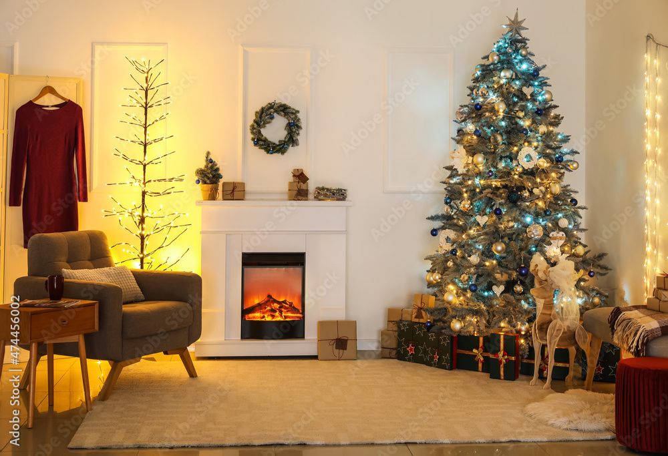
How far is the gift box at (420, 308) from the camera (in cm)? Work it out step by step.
Endpoints: (425, 294), (422, 322)
Actual size ≈ 24.8 cm
Size in pixels = √((425 - 422)² + (322 - 294)²) = 28 px
Focal length ≈ 530 px
Distance from the camera = focal length × actual size / size in pixels = 530 × 24.8 / 28 = 469.4 cm
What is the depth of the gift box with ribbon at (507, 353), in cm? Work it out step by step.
Endpoints: (504, 333), (505, 379)
Actual size ≈ 34.2 cm
Size in pixels = √((505 - 504)² + (379 - 333)²) = 46 px
Distance from the camera = focal length × actual size / size in pixels = 530 × 34.2 / 46 = 394.0 cm
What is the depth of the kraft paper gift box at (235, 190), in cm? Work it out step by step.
Endpoints: (222, 190), (245, 190)
Actual size ≈ 20.2 cm
Size in pixels = 245 - 222 = 23 px
Distance from the camera = focal length × actual size / size in pixels = 530 × 20.2 / 23 = 465.5 cm
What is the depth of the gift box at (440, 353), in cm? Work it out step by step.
Endpoints: (440, 333), (441, 368)
Actual size ≈ 27.5 cm
Size in pixels = √((441 - 440)² + (368 - 333)²) = 35 px
Distance from the camera = focal length × actual size / size in pixels = 530 × 27.5 / 35 = 416.4 cm
